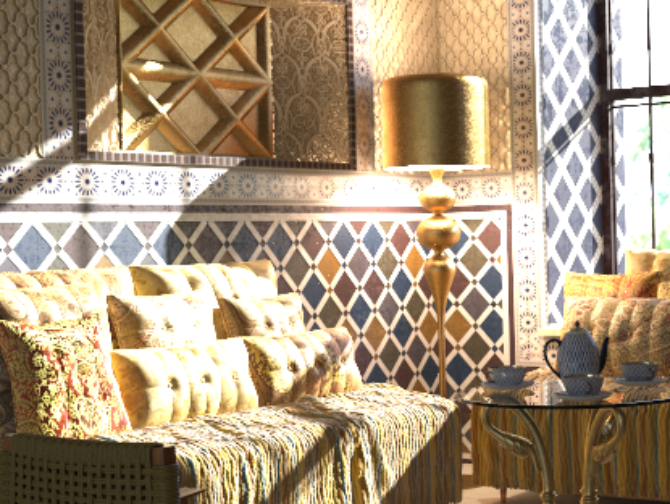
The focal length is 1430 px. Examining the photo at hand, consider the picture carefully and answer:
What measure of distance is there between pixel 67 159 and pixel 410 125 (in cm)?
253

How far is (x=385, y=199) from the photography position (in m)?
10.2

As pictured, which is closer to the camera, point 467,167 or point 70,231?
point 70,231

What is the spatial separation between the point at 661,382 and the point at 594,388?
65cm

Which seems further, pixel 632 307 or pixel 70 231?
pixel 632 307

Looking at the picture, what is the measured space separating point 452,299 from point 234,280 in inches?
103

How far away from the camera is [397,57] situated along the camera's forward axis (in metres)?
10.4

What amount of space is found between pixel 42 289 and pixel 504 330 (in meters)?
4.08

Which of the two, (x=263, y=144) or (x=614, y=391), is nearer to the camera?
(x=614, y=391)

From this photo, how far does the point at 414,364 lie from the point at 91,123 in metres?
3.36

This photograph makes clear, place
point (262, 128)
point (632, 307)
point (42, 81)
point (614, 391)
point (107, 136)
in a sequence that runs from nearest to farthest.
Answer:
point (614, 391) → point (42, 81) → point (107, 136) → point (632, 307) → point (262, 128)

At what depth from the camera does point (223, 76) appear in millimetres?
9336

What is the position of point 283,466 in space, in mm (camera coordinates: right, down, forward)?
(-257, 1083, 7299)

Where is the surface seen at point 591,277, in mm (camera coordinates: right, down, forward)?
(1741, 170, 9592)

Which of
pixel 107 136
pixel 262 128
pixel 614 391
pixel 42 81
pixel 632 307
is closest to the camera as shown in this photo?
pixel 614 391

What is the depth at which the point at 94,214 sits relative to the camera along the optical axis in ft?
26.8

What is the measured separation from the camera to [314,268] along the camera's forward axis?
962 cm

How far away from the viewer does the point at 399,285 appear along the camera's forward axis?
10.4 metres

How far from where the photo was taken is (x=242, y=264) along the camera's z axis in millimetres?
8927

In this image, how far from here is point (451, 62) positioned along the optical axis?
1073 centimetres

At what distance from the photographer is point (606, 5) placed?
10.9m

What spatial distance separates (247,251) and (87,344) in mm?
2099

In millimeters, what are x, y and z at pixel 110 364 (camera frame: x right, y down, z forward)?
(-1110, 561, 7297)
